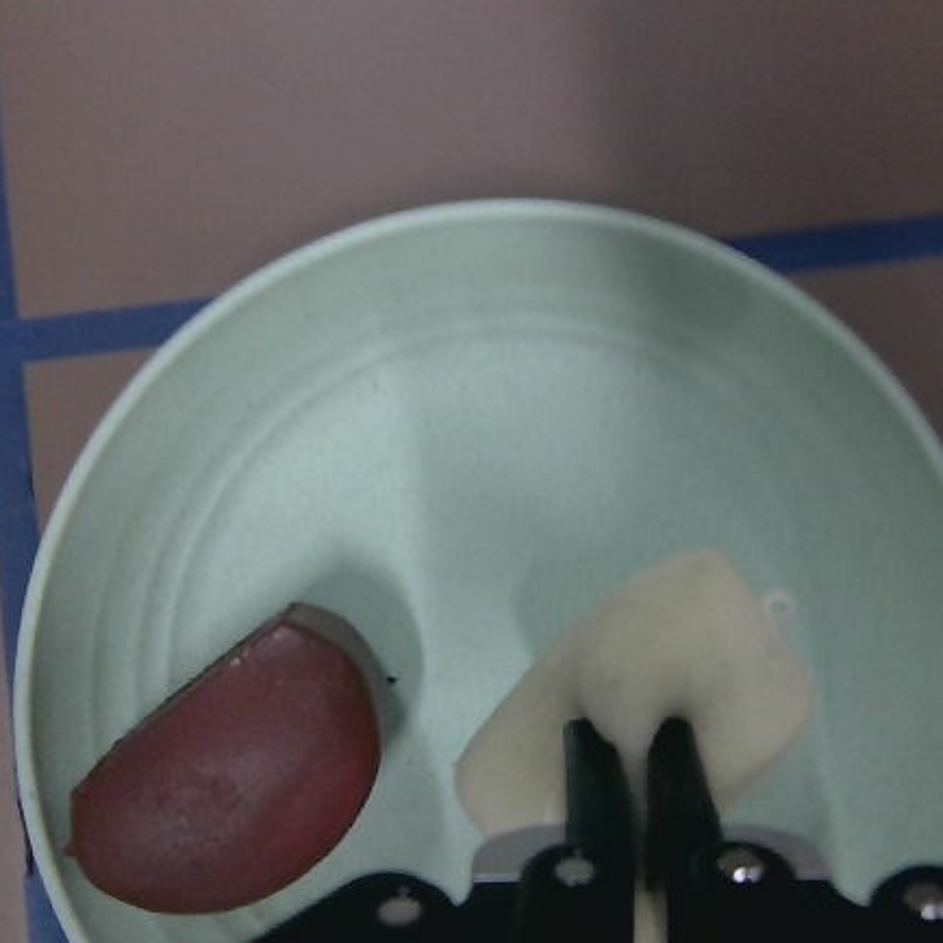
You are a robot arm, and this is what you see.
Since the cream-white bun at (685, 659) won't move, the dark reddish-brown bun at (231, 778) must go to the right in the image to meet it.
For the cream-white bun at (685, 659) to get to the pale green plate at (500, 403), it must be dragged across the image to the left.
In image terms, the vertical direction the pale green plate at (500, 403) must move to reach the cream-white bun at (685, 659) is down.
